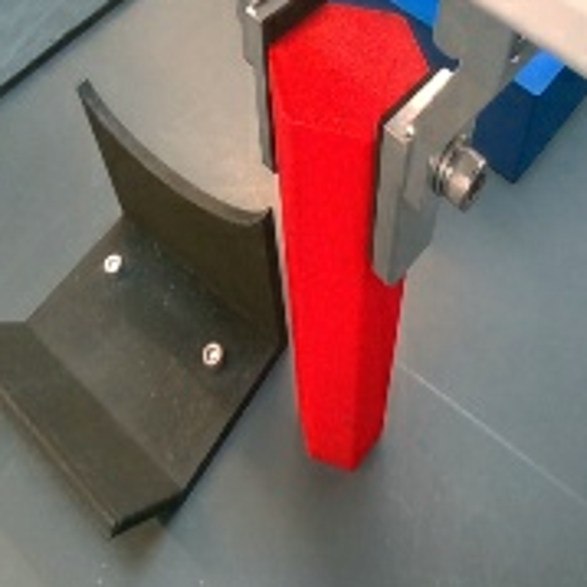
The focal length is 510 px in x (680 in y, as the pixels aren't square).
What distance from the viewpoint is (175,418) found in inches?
9.64

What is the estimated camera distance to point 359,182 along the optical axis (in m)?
0.122

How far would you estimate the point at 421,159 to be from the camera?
10.9 cm

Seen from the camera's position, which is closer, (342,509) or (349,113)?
(349,113)

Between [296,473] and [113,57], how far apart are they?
287 mm

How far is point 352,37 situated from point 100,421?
178mm

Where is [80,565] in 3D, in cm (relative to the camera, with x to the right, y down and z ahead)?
(-9.2, 8.8, 22.5)

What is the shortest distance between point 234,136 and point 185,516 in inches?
7.45

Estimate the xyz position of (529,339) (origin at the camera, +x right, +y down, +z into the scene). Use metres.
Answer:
(0.121, 0.018, 0.255)

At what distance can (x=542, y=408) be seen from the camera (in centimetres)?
23.8

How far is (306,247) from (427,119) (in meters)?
0.048

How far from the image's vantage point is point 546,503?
0.718ft

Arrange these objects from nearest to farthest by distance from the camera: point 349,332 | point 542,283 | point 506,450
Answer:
point 349,332 < point 506,450 < point 542,283

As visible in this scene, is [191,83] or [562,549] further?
[191,83]

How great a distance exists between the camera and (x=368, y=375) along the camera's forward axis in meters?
0.187

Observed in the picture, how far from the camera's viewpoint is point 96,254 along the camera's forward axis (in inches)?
11.61

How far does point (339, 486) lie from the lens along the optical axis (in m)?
0.230

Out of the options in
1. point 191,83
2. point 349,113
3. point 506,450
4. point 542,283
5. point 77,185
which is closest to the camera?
point 349,113

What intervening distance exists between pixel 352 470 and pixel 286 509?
32 mm

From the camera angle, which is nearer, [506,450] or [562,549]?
[562,549]

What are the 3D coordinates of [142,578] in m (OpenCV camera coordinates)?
(-0.064, 0.091, 0.220)

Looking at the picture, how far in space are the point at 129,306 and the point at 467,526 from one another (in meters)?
0.186

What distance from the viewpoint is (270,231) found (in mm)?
214
